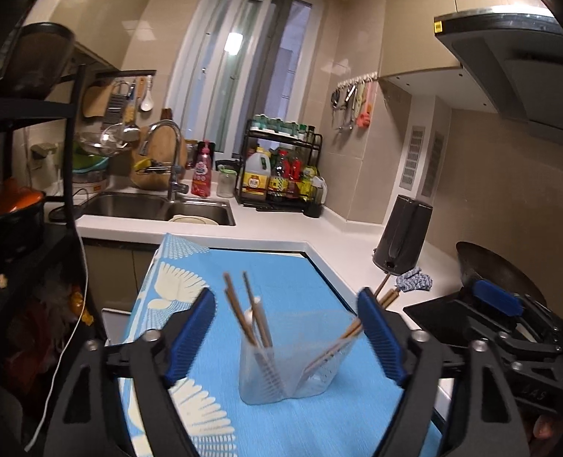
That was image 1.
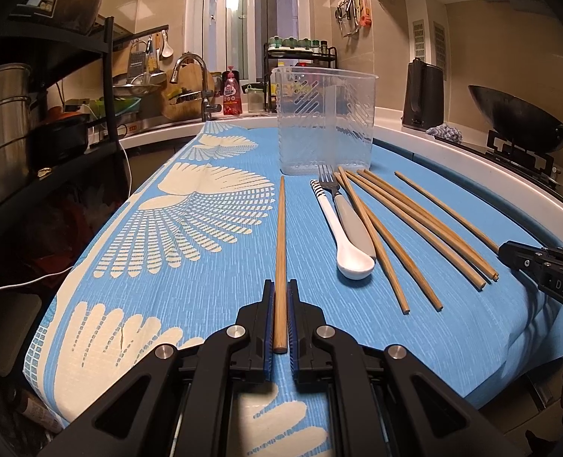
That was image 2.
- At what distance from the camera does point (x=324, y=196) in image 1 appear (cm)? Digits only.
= 104.2
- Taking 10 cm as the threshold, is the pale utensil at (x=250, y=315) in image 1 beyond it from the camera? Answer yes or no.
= yes
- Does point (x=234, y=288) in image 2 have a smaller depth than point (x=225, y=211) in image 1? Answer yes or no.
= yes
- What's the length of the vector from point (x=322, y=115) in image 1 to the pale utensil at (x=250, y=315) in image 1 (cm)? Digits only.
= 122.5
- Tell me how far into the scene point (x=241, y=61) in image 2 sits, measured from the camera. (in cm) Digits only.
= 111.8
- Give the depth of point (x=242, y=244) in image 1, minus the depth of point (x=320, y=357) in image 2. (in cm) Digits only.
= 63.7
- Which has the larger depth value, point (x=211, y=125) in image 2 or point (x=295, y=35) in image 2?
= point (x=295, y=35) in image 2
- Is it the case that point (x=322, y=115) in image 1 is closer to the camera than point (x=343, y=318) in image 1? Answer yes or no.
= no
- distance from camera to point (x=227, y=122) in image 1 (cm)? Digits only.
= 115.6
